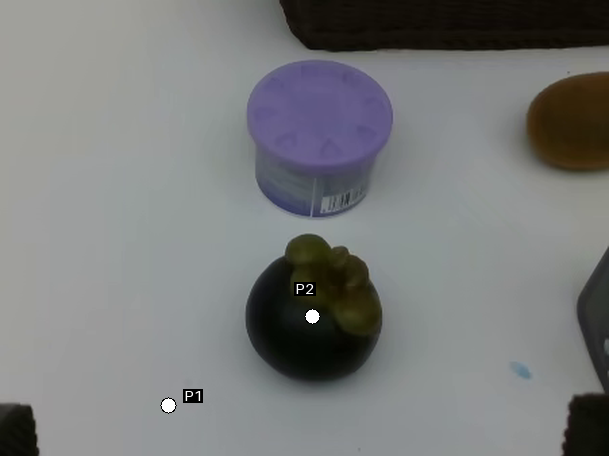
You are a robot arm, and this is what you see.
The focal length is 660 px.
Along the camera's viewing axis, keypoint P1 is 35.5 centimeters out.
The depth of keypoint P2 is 33.5 centimeters.
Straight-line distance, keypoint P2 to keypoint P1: 9.3 centimeters.
